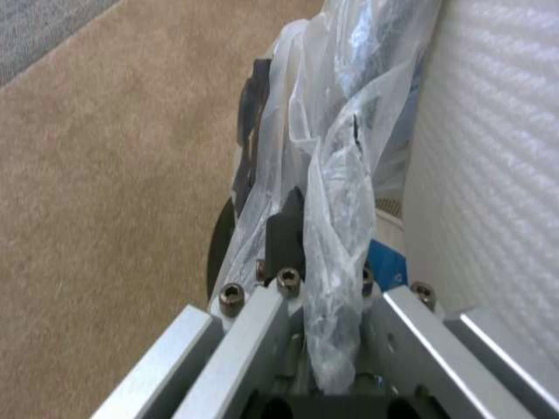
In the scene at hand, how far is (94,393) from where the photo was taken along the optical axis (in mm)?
317

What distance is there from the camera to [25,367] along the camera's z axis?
1.015 ft

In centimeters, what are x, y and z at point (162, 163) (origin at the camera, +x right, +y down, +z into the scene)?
(-19.5, -6.1, 47.0)

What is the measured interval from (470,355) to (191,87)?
22.91 inches

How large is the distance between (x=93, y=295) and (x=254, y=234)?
0.302 metres

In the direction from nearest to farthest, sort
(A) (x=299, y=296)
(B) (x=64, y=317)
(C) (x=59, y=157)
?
(A) (x=299, y=296) → (B) (x=64, y=317) → (C) (x=59, y=157)

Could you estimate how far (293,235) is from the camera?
123 millimetres

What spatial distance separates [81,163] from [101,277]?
148mm

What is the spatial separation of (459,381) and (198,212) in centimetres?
42.6

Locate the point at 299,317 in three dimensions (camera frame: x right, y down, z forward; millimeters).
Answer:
(7, 27, 98)

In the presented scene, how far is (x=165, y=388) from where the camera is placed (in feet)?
0.209

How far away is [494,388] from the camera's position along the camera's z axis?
6.1cm

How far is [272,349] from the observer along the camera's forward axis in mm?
83

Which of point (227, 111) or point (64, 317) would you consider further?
point (227, 111)

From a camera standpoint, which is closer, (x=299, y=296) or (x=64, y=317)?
(x=299, y=296)

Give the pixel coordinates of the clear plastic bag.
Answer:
(338, 192)

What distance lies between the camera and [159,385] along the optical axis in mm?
63

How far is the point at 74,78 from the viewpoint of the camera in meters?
0.491
